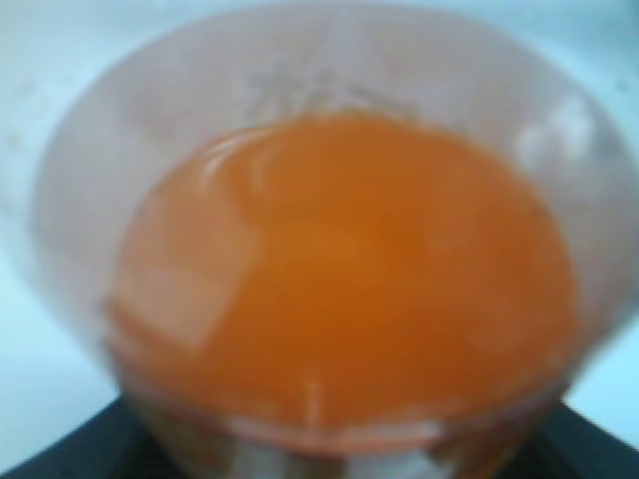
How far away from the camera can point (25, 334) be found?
21.8cm

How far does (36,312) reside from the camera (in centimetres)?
22.5

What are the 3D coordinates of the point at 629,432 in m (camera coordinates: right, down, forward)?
(0.114, 0.077, 0.182)

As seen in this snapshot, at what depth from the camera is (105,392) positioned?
7.98 inches

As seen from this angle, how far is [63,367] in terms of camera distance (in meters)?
0.208

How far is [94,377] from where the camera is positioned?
0.206 m

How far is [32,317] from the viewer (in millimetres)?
223

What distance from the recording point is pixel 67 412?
196mm

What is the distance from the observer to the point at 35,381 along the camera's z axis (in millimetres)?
204

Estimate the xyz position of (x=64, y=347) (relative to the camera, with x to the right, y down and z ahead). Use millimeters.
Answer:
(-109, 53, 212)

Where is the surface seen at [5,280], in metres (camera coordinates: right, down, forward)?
(-0.149, 0.027, 0.236)

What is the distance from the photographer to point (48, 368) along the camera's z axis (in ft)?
0.681
